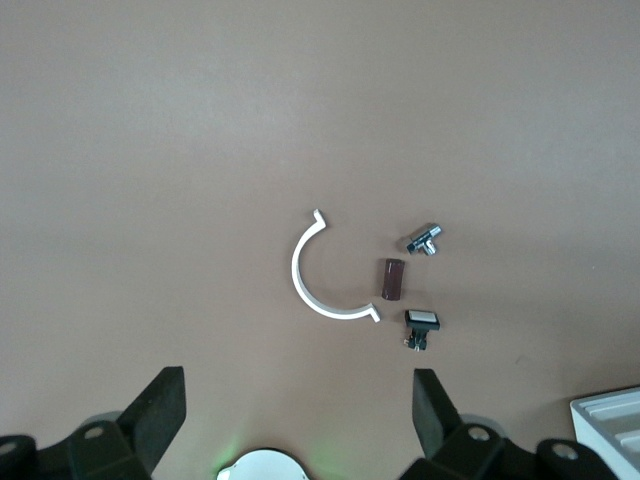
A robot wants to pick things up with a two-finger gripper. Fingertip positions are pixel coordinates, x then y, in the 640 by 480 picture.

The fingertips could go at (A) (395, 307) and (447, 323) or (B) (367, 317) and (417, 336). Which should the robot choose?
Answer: A

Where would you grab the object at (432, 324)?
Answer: [[412, 351], [430, 306]]

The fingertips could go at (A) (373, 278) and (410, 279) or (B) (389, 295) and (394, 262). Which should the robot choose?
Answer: A

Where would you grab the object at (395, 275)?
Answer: [[377, 276], [407, 279]]

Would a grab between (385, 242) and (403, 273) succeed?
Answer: No

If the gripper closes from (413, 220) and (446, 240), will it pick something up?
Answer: Yes

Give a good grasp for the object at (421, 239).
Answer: [[416, 225], [433, 257]]

